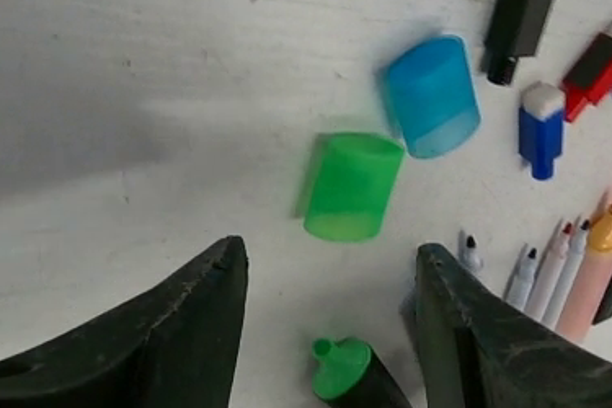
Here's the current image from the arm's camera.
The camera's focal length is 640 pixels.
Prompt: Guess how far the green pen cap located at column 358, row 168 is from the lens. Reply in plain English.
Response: In this image, the depth of the green pen cap located at column 358, row 168 is roughly 188 mm.

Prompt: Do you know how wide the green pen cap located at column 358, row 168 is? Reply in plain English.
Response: The green pen cap located at column 358, row 168 is approximately 24 mm in width.

